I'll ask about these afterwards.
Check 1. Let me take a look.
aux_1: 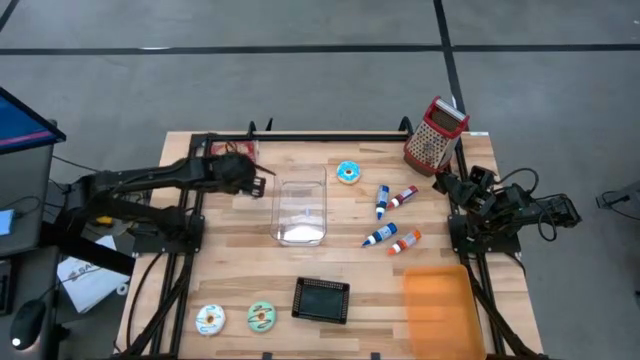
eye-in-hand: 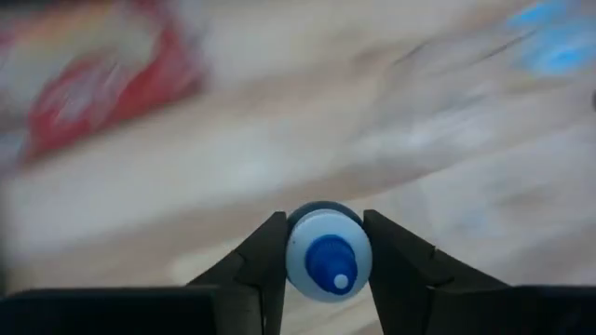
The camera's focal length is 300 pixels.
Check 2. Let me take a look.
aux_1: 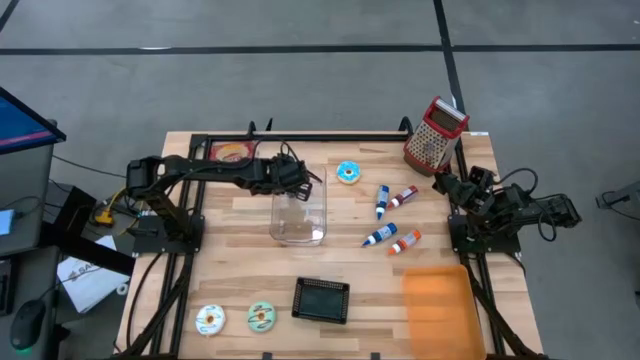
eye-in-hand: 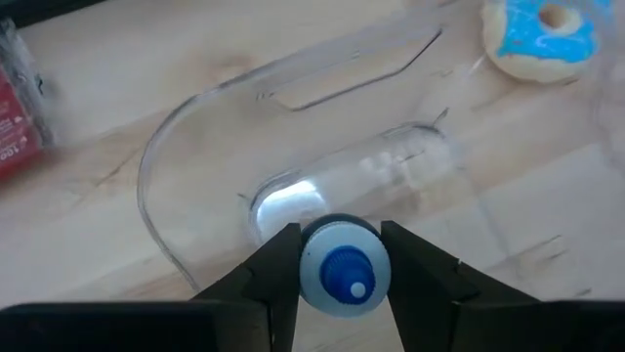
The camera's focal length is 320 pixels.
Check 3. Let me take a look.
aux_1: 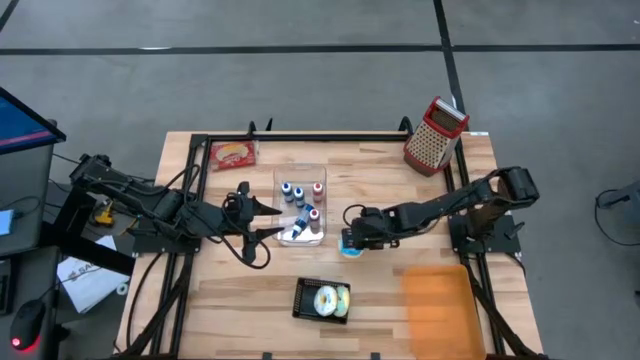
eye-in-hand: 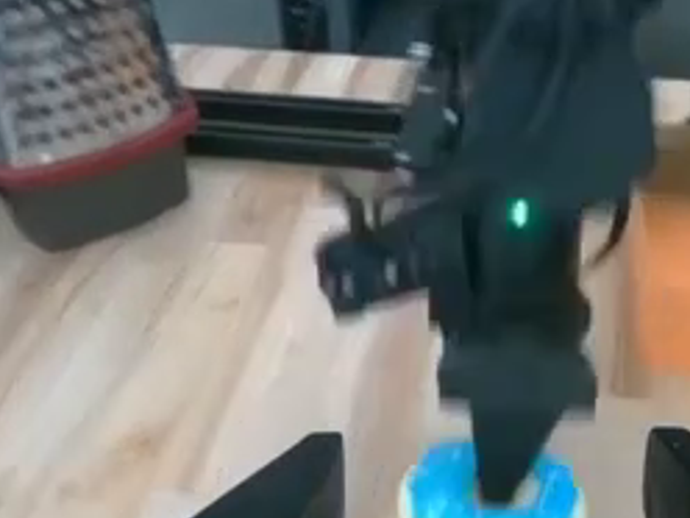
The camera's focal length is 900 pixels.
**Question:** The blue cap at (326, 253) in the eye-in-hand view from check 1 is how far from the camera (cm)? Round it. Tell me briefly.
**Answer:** The depth is 8 centimeters.

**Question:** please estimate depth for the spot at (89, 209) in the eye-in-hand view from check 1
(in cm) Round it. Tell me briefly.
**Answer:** Approximately 23 centimeters.

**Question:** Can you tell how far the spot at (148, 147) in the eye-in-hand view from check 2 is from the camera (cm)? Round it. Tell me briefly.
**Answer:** 21 centimeters, roughly.

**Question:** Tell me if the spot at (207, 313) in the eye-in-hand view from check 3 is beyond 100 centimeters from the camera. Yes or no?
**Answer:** no

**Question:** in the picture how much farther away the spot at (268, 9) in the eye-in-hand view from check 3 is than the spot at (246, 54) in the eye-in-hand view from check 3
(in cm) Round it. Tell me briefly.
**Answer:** Roughly 209 centimeters.

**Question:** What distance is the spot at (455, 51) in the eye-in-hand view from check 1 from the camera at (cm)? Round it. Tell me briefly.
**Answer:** Roughly 32 centimeters.

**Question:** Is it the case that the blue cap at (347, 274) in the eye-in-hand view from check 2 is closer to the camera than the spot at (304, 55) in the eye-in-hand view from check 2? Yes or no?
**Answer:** yes

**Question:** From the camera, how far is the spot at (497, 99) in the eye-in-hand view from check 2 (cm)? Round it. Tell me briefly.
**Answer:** Around 22 centimeters.

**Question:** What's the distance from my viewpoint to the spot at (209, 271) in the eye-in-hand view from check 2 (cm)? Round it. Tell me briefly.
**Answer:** The camera is 19 centimeters from the spot at (209, 271) in the eye-in-hand view from check 2.

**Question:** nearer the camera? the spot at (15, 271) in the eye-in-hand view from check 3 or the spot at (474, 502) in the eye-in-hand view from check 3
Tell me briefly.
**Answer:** The spot at (474, 502) in the eye-in-hand view from check 3.

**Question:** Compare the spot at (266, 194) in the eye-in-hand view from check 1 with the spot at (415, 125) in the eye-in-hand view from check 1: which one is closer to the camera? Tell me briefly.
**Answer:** The spot at (266, 194) in the eye-in-hand view from check 1 sits closer.

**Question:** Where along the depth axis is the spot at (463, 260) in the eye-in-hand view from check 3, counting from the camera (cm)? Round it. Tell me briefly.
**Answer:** The depth is 35 centimeters.

